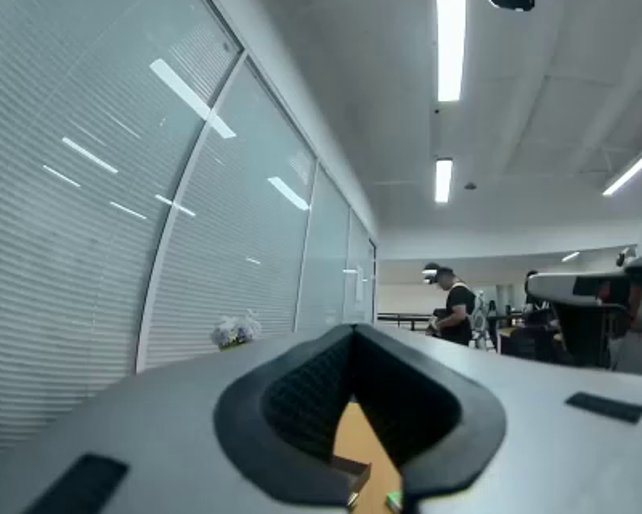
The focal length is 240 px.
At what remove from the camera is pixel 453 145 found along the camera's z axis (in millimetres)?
2913

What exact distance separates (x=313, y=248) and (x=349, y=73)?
1914 mm

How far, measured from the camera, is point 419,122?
8.612 feet

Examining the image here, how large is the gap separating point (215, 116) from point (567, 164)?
5.081m

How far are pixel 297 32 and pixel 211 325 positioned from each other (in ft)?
6.966

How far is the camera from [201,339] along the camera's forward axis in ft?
3.188

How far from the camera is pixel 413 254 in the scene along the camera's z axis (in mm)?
4189

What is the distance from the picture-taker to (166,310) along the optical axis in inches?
32.47

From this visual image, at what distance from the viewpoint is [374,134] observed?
2.912m

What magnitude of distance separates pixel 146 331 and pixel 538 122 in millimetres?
4272

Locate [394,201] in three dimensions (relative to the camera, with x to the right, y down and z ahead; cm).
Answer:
(140.5, -104.8, 442.1)

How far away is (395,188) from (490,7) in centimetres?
311.6

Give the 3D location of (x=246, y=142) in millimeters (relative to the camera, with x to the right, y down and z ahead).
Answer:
(-402, -583, 1149)

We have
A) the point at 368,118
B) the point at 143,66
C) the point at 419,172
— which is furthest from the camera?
the point at 419,172

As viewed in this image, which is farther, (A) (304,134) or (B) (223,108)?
(A) (304,134)

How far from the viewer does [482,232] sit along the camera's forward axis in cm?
373.5

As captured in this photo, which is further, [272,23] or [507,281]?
[507,281]

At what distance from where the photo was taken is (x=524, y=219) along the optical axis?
3.429 metres

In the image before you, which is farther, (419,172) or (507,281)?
(507,281)

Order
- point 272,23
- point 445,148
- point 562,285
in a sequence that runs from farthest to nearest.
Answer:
point 445,148 > point 272,23 > point 562,285

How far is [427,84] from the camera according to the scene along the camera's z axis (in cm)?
208.5

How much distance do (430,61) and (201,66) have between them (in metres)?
2.275

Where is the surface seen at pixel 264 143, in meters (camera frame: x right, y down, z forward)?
(-0.340, -0.637, 1.278)
